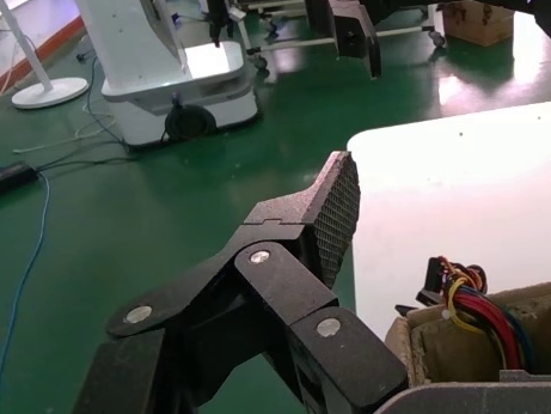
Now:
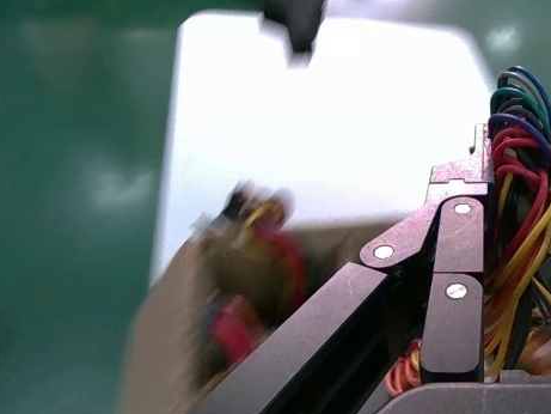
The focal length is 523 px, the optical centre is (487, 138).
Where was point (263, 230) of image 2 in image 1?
[469, 295]
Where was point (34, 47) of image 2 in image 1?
[235, 201]
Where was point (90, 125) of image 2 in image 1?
hidden
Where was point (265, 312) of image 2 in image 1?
hidden
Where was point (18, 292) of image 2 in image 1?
out of view
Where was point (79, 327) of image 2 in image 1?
out of view
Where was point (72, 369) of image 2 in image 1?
out of view
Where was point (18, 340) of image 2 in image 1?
out of view
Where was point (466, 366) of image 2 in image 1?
on the gripper
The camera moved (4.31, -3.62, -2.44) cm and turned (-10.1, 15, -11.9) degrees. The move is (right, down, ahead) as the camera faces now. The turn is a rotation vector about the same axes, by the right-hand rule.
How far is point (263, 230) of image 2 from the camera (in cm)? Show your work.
In image 1: (469, 295)
Lens distortion: small
Without the rotation = (469, 295) rotated by (10.1, -15, 11.9) degrees = (308, 183)
Shift in y = 183 - 230 = -47 px
Pixels from centre = 183 - 138 = 45 px
Depth = (focal length * move down - pixels from centre * move ahead) / shift = (523 * (-3.62) - 45 * (-2.44)) / (-47) = (-1893.26 - (-109.8)) / (-47) = -1783.46 / (-47) = 37.9 cm
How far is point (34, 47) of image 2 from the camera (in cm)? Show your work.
In image 1: (235, 201)
Lens distortion: too large to triangulate
Depth by eye ≈ 162.9 cm
